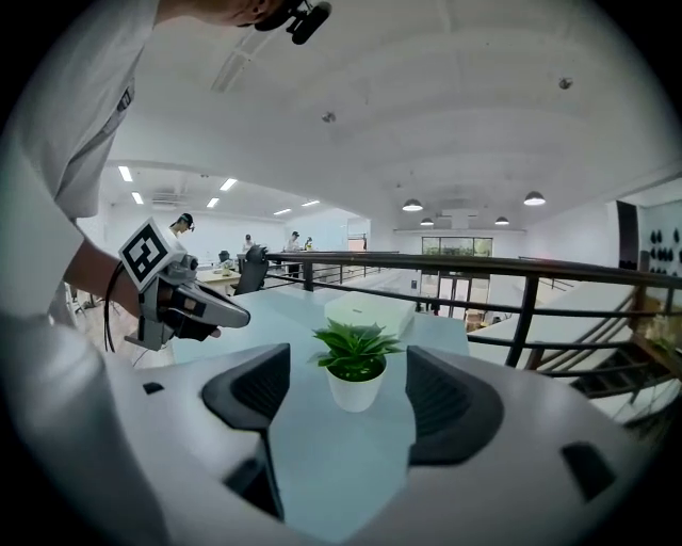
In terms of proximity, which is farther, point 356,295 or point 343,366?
point 356,295

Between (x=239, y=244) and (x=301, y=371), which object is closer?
(x=301, y=371)

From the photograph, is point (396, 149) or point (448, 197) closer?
point (396, 149)

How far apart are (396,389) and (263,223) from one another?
28.381 ft

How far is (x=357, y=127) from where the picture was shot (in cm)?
269.8

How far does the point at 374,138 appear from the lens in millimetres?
3009

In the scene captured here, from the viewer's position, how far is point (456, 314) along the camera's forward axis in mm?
6721

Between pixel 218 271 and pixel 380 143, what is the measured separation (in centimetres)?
416.2

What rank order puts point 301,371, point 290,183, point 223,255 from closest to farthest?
point 301,371 → point 290,183 → point 223,255

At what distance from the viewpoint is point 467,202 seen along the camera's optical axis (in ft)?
16.654

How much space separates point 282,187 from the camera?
2595mm

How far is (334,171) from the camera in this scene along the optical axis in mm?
3468

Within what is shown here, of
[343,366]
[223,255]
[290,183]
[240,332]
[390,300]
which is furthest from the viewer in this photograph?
[223,255]

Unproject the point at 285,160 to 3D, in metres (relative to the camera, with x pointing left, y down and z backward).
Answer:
(1.089, -1.965, -2.453)

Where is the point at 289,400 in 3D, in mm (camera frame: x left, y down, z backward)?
(112, 257, -257)

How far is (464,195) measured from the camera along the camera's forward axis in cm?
489.9

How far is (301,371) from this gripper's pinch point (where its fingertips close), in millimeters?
324

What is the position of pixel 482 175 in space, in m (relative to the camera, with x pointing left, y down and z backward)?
(-3.973, -2.768, -3.437)

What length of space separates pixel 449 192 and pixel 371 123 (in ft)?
13.252

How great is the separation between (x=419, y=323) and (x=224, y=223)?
27.220ft

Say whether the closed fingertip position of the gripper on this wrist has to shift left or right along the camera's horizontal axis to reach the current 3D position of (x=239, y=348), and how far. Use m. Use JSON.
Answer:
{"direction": "left", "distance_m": 0.326}

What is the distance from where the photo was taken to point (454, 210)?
5181mm

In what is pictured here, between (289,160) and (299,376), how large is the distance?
10.760 ft

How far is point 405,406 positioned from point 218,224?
8400 millimetres

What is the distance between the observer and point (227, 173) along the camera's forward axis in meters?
1.782

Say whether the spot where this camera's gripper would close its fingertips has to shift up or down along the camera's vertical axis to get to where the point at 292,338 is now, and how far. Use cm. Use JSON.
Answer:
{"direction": "down", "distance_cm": 17.5}

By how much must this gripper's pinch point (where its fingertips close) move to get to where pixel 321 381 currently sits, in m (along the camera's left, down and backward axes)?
(0.048, 0.196, -0.211)
